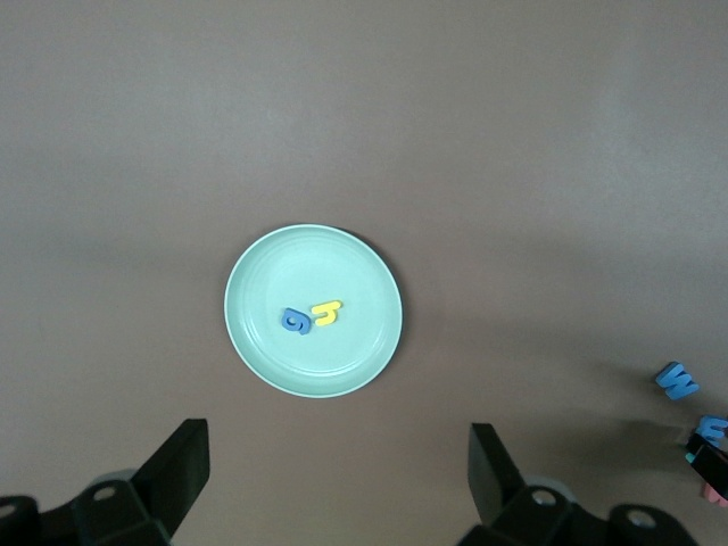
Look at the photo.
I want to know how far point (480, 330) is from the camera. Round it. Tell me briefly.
It's about 50cm away.

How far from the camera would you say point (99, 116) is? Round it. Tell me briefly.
Close to 49cm.

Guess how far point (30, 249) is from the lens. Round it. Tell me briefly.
Somewhere near 53cm.

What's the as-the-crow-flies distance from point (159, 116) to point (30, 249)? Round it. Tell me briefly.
My estimate is 24cm.

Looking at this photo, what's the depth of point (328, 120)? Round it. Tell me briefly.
It's 47cm away.

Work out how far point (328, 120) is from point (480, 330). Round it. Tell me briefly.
About 29cm apart.

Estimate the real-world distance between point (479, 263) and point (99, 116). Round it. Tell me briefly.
Around 45cm, point to point.

